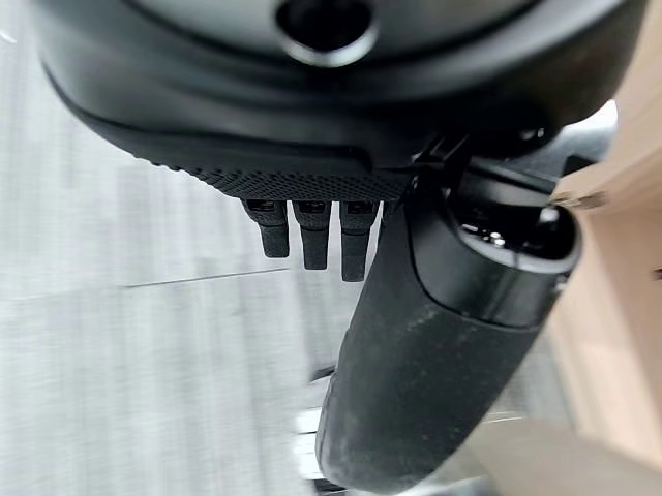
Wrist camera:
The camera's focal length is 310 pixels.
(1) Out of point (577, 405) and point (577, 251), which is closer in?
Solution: point (577, 251)
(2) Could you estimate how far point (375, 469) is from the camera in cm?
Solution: ~8.9 cm
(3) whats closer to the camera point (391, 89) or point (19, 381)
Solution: point (391, 89)
